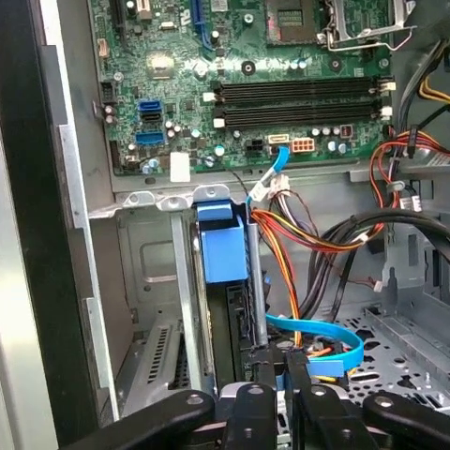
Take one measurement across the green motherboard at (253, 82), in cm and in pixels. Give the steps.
Real span ≈ 23.6 cm
Opposite edges: (100, 87), (380, 79)
Apparent span = √((380 − 100)² + (87 − 79)²) = 280 px
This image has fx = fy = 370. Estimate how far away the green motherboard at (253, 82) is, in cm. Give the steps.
Depth = focal length × real span / apparent span = 370 × 23.6 / 280 = 31.2 cm
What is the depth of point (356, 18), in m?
0.321
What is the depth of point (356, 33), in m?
0.322
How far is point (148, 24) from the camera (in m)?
0.302
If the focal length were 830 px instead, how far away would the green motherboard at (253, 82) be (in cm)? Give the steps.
Depth = focal length × real span / apparent span = 830 × 23.6 / 280 = 70.0 cm
